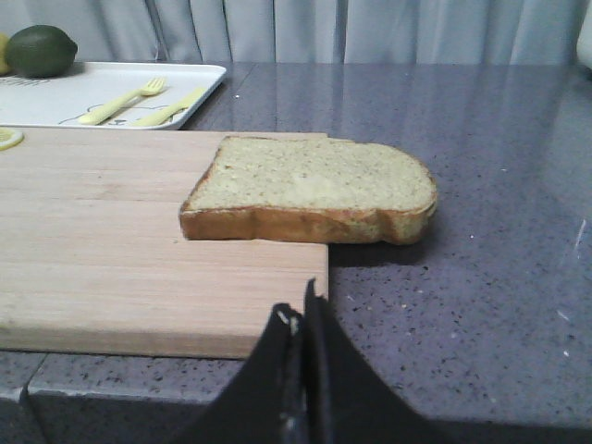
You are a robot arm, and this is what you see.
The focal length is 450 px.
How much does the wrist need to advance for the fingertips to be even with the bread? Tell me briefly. About 6.1 inches, forward only.
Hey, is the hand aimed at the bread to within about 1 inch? yes
